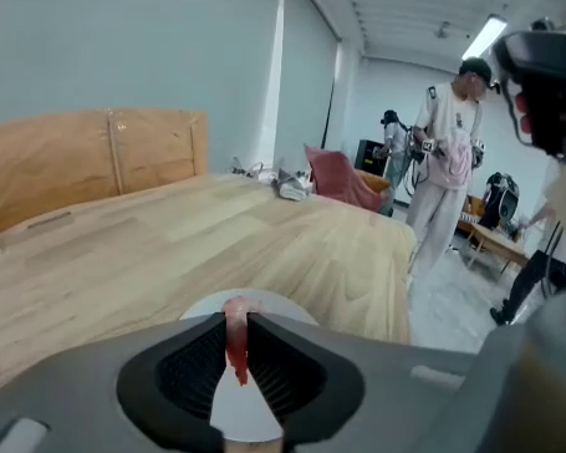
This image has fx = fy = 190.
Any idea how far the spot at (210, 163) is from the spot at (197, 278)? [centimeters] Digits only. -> 109.1
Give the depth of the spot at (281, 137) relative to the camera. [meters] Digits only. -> 1.823
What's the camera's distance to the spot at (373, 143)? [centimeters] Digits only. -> 315.3
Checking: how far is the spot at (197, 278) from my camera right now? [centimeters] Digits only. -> 23.3
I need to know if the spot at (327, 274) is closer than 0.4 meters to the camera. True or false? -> true
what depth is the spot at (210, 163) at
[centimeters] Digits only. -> 114.0
